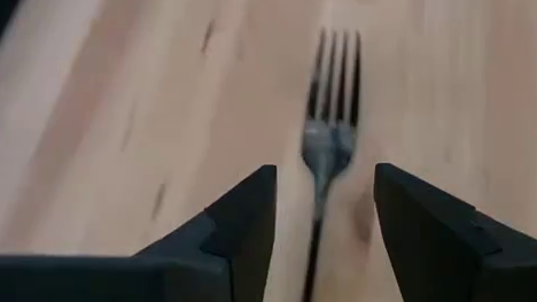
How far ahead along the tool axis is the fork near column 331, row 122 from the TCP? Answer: 74 mm
